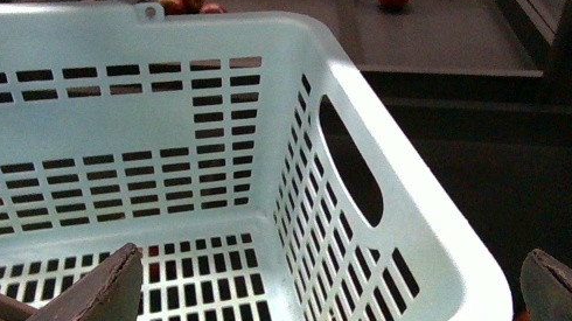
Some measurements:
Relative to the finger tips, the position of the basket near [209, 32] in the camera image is higher.
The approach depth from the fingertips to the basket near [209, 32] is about 0.265 metres.
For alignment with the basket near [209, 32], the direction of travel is left.
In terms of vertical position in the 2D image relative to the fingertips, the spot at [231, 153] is further up.
